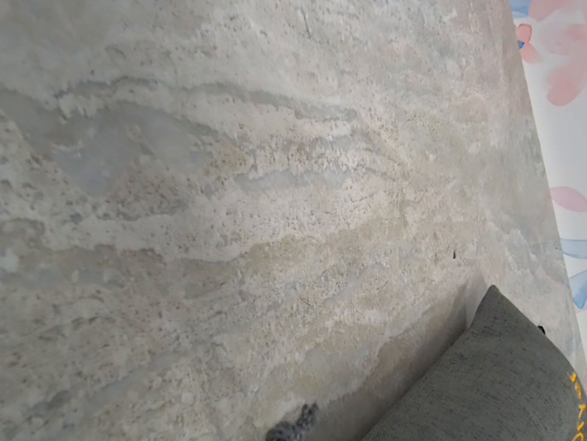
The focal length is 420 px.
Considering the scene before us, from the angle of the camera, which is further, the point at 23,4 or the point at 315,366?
the point at 315,366

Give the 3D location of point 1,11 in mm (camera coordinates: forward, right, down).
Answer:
(113, -70, -46)

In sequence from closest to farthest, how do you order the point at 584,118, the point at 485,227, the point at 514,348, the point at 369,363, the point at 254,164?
the point at 254,164, the point at 369,363, the point at 514,348, the point at 485,227, the point at 584,118

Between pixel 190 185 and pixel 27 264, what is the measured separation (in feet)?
0.168

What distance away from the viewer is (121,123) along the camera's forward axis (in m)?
0.130

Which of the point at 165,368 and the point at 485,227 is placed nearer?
the point at 165,368

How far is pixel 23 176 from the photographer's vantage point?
112mm

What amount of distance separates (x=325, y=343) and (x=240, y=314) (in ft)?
0.158

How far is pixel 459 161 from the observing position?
29.0 centimetres

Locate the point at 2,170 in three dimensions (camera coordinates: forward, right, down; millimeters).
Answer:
(109, -69, -10)

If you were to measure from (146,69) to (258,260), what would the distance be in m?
0.068

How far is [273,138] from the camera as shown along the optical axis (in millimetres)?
171

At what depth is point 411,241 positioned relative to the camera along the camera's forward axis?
9.36 inches

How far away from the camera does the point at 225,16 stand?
160mm

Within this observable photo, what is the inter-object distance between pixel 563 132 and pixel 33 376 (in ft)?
1.658

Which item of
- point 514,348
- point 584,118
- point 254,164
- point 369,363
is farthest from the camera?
point 584,118

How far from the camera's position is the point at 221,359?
0.474 ft

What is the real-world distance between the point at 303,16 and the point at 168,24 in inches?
2.63

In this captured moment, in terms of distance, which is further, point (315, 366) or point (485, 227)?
point (485, 227)

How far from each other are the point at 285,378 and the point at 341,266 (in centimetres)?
5.5

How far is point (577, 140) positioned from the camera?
1.454ft

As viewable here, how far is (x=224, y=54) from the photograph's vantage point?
158 millimetres

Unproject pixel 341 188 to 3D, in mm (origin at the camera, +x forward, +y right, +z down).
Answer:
(198, 23, -13)
